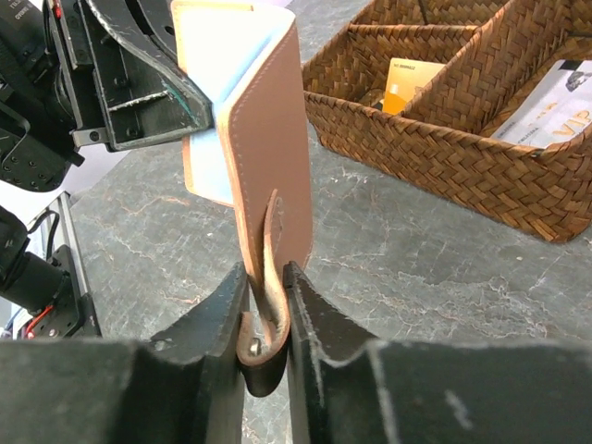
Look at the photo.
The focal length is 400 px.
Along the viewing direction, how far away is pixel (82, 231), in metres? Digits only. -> 0.604
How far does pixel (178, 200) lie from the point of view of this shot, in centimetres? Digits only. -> 51.6
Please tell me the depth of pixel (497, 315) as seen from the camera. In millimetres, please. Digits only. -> 248
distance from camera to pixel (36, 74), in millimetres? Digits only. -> 275
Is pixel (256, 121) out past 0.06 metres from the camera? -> Yes.
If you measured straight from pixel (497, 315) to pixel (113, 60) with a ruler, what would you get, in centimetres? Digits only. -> 27.5
